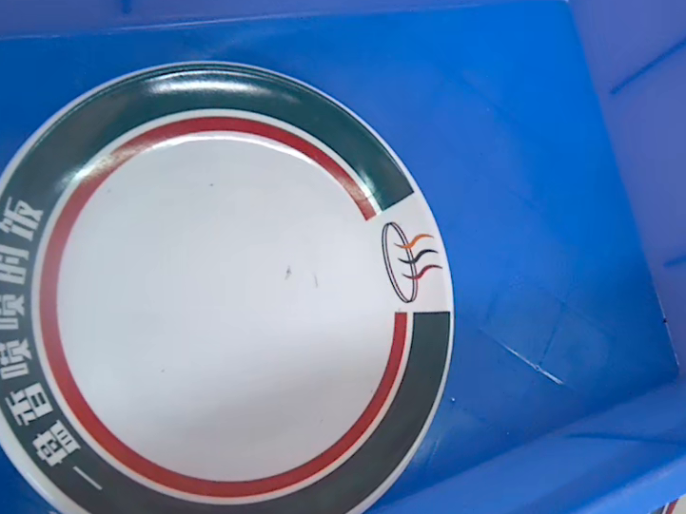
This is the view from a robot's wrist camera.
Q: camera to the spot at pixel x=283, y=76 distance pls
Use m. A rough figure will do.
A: About 0.27 m.
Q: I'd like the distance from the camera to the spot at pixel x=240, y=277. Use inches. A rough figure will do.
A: About 10 in.
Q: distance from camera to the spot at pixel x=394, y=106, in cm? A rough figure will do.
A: About 31 cm.
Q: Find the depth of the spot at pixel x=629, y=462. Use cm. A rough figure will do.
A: About 23 cm.
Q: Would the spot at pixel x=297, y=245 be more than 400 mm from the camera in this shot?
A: No.
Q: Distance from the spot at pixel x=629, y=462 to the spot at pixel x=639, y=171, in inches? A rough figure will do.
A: About 7 in.
